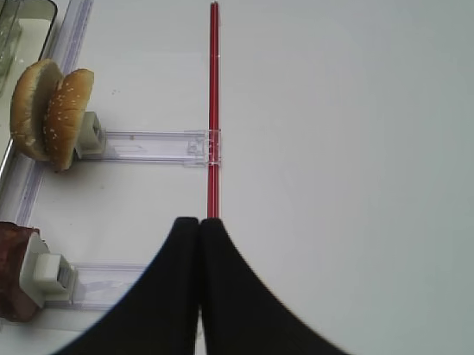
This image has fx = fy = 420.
(1) How far past the fingertips, in the pointing direction, is the red strip at (213, 104) (cm)?
Solution: Ignoring sideways offset, the red strip at (213, 104) is ahead of the fingertips along the tool axis by 32.6 centimetres.
(2) Which way, and how far, should the hand shift sideways to be centered on the red strip at (213, 104) (cm)?
Solution: To be in line with the red strip at (213, 104), the fingertips should slide 1.7 centimetres to the right.
